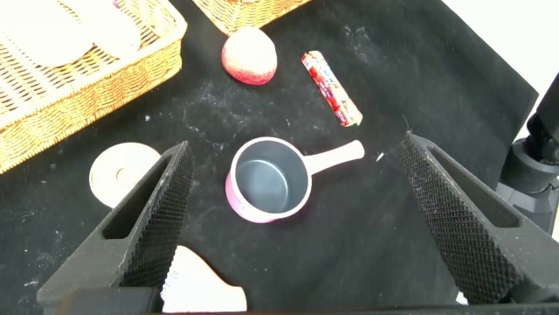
In terms of distance from the camera, does the spot at (x=223, y=248) exceed the pink saucepan seen at (x=265, y=178)?

no

The spot at (x=423, y=168) and the spot at (x=438, y=259): which of them is farther from the lens?

the spot at (x=438, y=259)

For the spot at (x=214, y=122) and the spot at (x=420, y=90), whose distance to the camera is larger?

the spot at (x=420, y=90)

What distance is the spot at (x=92, y=100) from the camera at? (Unit: centimeters) Round it. Say it as you would aloud.

twenty-eight centimetres

How far from the camera would you say the spot at (x=18, y=185) is? (Unit: centimeters) Round it. Say it as you would aloud.

twenty-six centimetres

Report the point-to-point distance between the spot at (x=18, y=185) and the pink saucepan seen at (x=265, y=178). (Unit: centimeters) Round it. Say it as you would aloud.

twenty-five centimetres

